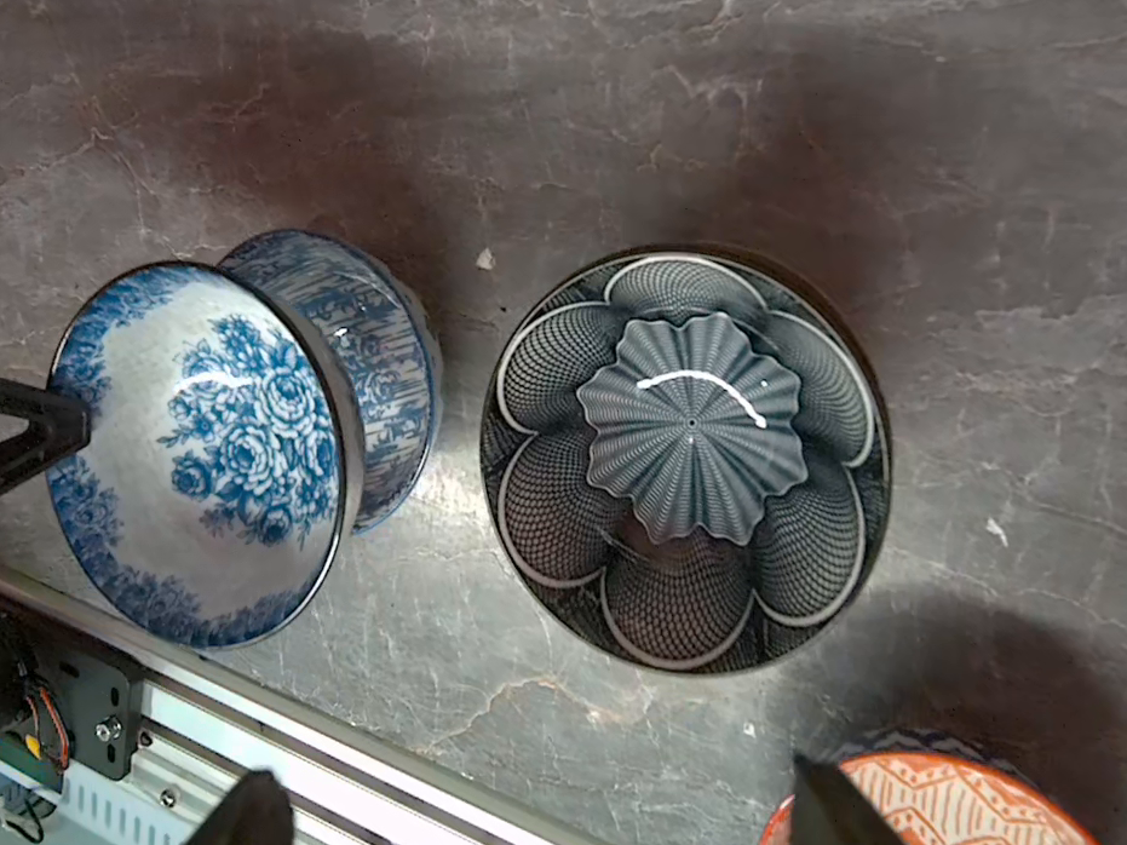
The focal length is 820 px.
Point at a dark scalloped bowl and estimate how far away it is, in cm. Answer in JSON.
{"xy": [690, 460], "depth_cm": 27.1}
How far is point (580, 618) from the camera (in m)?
0.247
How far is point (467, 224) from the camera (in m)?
0.353
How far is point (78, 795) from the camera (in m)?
0.496
